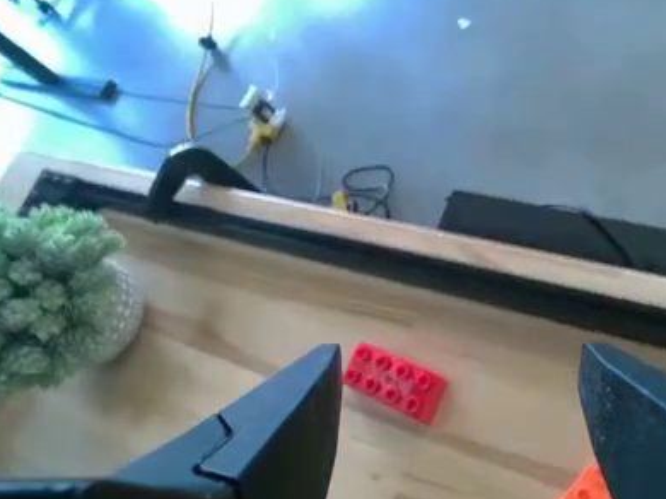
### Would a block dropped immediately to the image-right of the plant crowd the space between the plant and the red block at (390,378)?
yes

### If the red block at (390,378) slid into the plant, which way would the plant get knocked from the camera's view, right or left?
left

